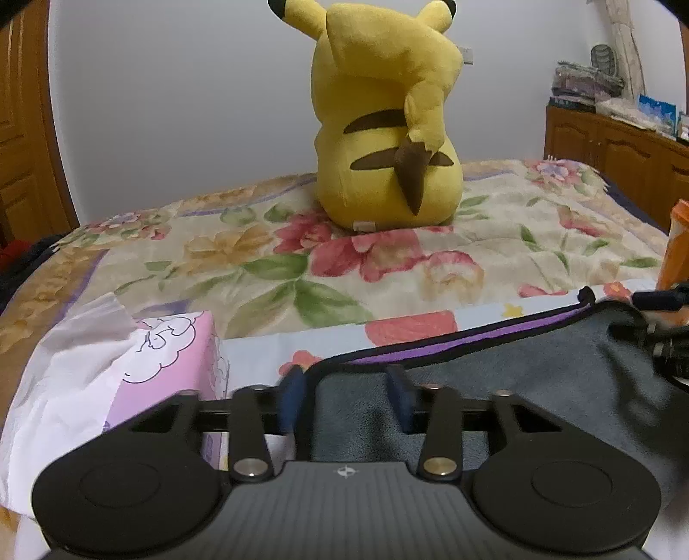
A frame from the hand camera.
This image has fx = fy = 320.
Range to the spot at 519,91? The camera is 125.5 centimeters from the spot at 519,91.
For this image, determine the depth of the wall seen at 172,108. 106.6 centimeters.
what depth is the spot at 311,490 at 5.3 centimeters.
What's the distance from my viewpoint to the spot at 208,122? Depth: 115.1 centimeters.
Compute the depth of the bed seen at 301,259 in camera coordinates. It's about 40.4 centimeters away.
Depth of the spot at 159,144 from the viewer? That's 114.7 centimeters.
